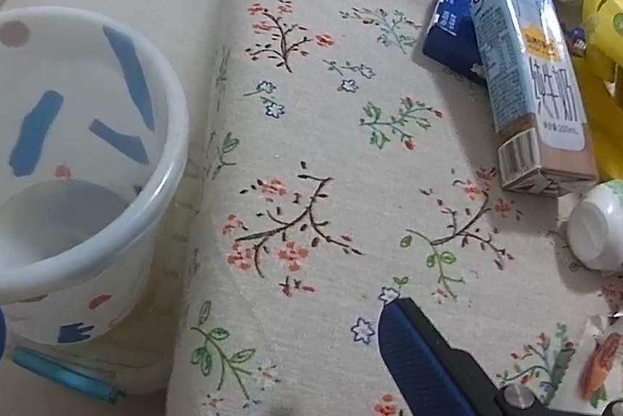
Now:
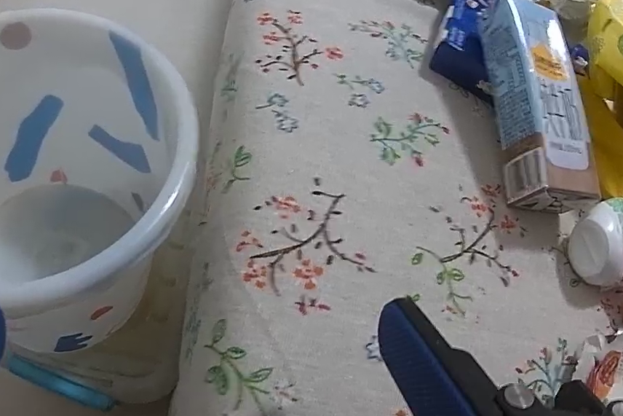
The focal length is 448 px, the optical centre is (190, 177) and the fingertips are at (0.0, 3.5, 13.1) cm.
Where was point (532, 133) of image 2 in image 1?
[525, 114]
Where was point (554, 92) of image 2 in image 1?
[548, 72]
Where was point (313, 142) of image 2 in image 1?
[300, 127]
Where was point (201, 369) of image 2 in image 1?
[188, 351]
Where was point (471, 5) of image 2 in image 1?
out of view
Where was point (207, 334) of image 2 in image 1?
[194, 317]
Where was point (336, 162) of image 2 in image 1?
[324, 146]
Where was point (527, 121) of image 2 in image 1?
[519, 102]
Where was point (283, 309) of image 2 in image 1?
[267, 291]
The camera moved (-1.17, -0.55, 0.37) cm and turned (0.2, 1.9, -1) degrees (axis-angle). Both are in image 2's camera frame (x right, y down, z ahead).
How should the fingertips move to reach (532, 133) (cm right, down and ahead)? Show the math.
Match in image 1: (525, 114)
Lens distortion: too large to triangulate
Depth by eye ≈ 16.8 cm
Right of the camera ≈ 16.4 cm
Down from the camera ≈ -2.1 cm
From the fingertips = (right, down, depth) - fingertips = (16.4, -2.1, 16.8) - (0.0, 3.5, 13.1) = (16.4, -5.6, 3.7) cm
Between the fingers? no
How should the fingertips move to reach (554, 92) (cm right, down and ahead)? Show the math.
Match in image 1: (548, 72)
Lens distortion: too large to triangulate
Depth by eye ≈ 17.3 cm
Right of the camera ≈ 19.0 cm
Down from the camera ≈ -4.4 cm
From the fingertips = (right, down, depth) - fingertips = (19.0, -4.4, 17.3) - (0.0, 3.5, 13.1) = (19.0, -7.9, 4.2) cm
Between the fingers? no
